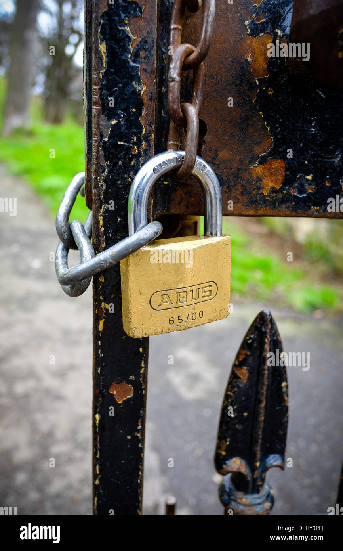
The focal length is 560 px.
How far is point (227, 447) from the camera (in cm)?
39.8
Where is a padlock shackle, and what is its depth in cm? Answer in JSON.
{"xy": [154, 175], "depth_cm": 29.7}
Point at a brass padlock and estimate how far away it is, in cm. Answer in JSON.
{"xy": [175, 261], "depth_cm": 30.4}
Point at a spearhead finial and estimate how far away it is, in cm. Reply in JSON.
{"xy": [252, 420], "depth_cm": 39.7}
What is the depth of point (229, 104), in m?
0.321
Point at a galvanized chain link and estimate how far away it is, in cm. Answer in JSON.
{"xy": [86, 247], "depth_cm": 30.8}
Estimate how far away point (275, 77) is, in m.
0.319
